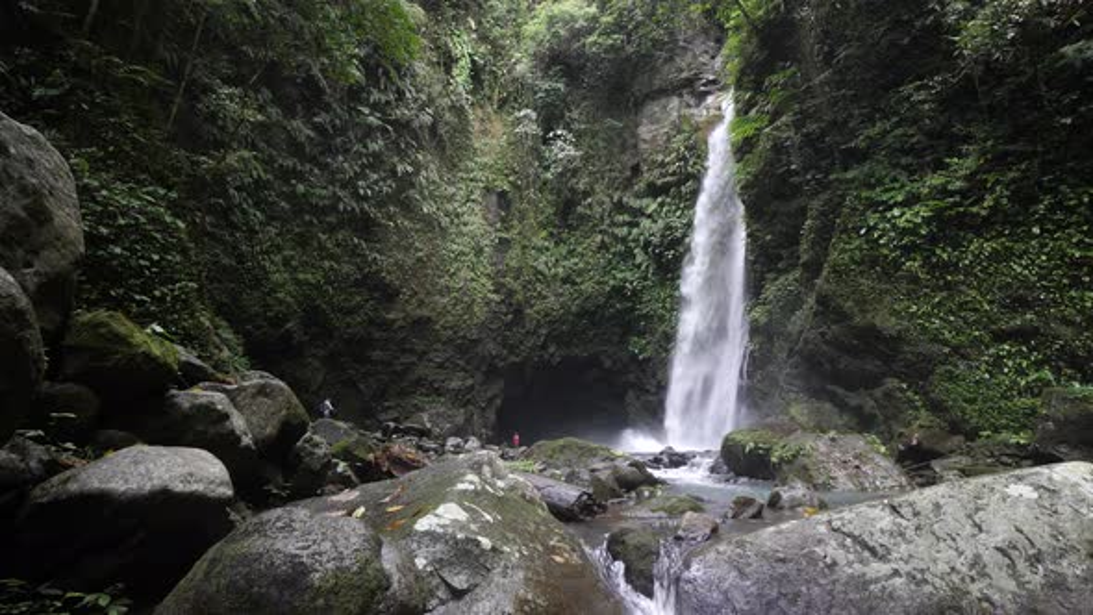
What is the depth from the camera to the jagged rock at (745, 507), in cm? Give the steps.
Edge pixels: (729, 507), (764, 507)
Physical size across the line of sight ≈ 35.0 cm
Size in the image = 764 - 729 = 35 px
Focal length ≈ 580 px
Distance from the camera = focal length × physical size / size in the image = 580 × 35.0 / 35 = 580.0 cm
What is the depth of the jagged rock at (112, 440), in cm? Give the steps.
Edge pixels: (90, 448), (135, 435)
Physical size across the line of sight ≈ 29.0 cm
Size in the image = √((135 - 90)² + (448 - 435)²) = 47 px
Distance from the camera = focal length × physical size / size in the image = 580 × 29.0 / 47 = 357.9 cm
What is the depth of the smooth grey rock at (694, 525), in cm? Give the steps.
Edge pixels: (675, 529), (719, 529)
Physical size across the line of sight ≈ 38.2 cm
Size in the image = 719 - 675 = 44 px
Distance from the camera = focal length × physical size / size in the image = 580 × 38.2 / 44 = 503.5 cm
